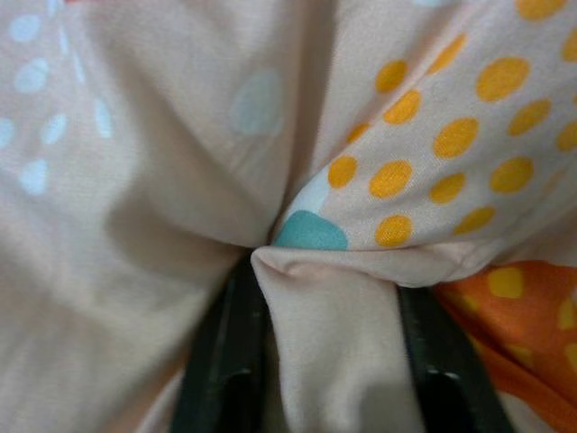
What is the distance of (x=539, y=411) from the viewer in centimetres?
7.7

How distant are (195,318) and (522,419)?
0.230 feet

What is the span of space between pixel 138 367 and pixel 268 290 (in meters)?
0.03

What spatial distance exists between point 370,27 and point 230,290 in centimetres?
5.7

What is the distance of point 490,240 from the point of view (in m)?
0.08

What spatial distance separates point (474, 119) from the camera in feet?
0.22

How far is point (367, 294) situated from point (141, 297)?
0.150 ft

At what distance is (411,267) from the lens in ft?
0.24

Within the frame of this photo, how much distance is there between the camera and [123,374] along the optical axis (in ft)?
0.23

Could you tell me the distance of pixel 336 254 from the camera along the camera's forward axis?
7.2cm

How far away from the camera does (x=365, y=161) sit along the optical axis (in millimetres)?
69

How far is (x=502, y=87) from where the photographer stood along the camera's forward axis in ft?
0.21

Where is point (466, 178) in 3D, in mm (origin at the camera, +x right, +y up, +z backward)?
(33, 7, -68)

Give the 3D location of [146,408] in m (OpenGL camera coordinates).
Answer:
(-0.028, -0.038, -0.073)

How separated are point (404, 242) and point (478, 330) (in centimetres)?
3.4

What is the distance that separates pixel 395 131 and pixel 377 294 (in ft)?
0.10

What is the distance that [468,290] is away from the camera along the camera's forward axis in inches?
3.54

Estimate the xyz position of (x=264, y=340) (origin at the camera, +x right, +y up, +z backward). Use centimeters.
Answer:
(-0.4, -2.3, -6.6)
